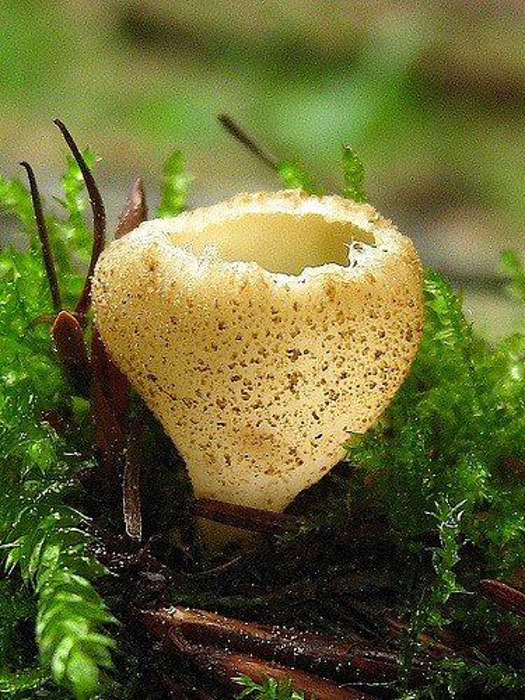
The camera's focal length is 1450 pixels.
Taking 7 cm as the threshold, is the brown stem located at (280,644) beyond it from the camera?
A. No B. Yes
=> A. No
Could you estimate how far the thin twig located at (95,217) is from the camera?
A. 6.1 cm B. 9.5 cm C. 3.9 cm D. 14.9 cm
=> A. 6.1 cm
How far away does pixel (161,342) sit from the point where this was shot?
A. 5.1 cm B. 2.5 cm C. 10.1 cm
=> A. 5.1 cm
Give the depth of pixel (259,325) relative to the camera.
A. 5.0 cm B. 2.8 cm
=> A. 5.0 cm
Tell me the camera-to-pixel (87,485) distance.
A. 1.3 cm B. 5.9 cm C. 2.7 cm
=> B. 5.9 cm
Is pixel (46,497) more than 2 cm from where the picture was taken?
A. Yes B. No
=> A. Yes
